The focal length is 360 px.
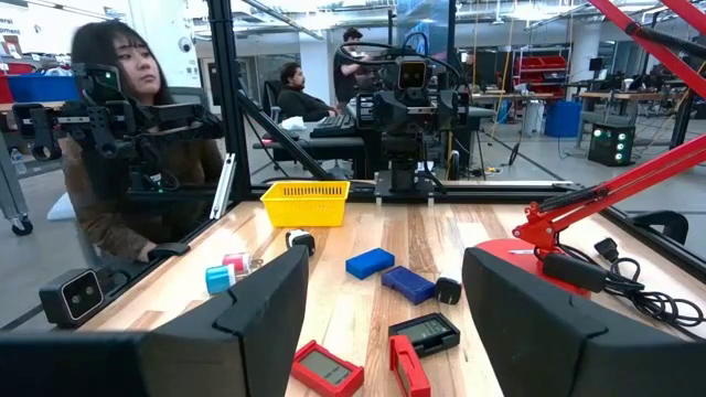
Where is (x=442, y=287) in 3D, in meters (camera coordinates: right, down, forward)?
(0.102, 0.099, 0.412)

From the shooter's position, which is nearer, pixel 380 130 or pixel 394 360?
pixel 394 360

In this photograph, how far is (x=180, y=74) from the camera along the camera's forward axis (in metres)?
3.306

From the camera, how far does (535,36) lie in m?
3.940

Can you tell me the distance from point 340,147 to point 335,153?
0.087ft

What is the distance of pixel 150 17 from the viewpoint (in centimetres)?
310.2

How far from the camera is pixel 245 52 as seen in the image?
419.3 centimetres

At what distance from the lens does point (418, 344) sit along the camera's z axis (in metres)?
0.338

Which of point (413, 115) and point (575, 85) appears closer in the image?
point (413, 115)

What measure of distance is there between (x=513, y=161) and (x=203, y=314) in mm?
3969

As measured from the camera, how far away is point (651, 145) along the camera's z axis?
408.0 centimetres

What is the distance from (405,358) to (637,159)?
474.7 centimetres

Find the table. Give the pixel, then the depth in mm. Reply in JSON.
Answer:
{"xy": [375, 232], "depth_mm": 624}

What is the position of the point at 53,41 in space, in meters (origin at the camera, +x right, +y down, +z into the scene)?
(-2.981, -1.590, 3.539)

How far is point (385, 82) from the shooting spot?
2.023 feet

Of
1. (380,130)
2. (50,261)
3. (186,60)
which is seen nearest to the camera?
(380,130)

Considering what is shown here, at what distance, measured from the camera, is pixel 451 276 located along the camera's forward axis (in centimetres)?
47.4

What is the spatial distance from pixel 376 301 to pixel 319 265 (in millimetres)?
122
